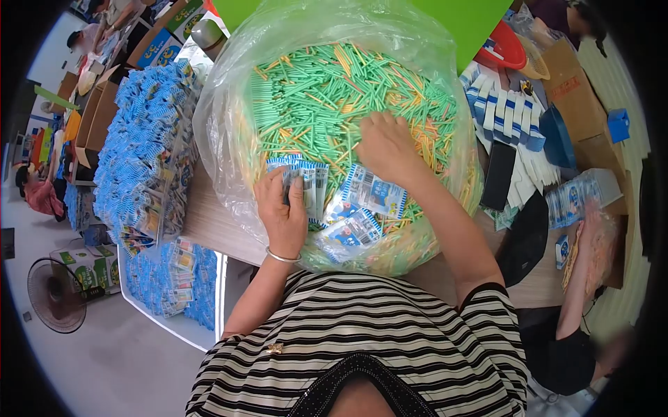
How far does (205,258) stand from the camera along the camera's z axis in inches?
24.01

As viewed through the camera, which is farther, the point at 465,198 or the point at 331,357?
the point at 465,198

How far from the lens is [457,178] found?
1.077 feet

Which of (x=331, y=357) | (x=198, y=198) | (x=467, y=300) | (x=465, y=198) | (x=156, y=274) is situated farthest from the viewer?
(x=156, y=274)

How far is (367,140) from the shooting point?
12.54 inches

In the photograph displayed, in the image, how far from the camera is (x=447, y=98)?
0.336 metres

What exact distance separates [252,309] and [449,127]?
494mm

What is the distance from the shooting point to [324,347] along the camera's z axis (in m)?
0.191

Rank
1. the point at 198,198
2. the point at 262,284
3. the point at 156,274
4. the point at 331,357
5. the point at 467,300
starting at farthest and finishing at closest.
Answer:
1. the point at 156,274
2. the point at 198,198
3. the point at 262,284
4. the point at 467,300
5. the point at 331,357

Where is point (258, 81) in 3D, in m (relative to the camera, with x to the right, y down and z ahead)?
(-0.124, -0.220, 0.314)

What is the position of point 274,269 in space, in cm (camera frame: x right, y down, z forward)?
(-8.7, 9.7, 32.0)

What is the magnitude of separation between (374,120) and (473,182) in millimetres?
233

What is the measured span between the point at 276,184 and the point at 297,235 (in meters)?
0.082

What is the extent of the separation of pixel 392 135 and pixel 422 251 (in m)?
0.208

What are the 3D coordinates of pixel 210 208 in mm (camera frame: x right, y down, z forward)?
(-290, 2, 467)

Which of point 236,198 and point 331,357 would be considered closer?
point 331,357

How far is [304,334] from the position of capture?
213 millimetres

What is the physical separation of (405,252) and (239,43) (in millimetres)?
437

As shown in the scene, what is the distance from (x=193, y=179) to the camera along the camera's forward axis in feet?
1.524

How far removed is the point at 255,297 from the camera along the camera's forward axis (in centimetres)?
31.7

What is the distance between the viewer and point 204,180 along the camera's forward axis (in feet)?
1.536

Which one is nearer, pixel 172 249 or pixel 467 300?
pixel 467 300

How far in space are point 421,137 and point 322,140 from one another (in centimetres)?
19.2
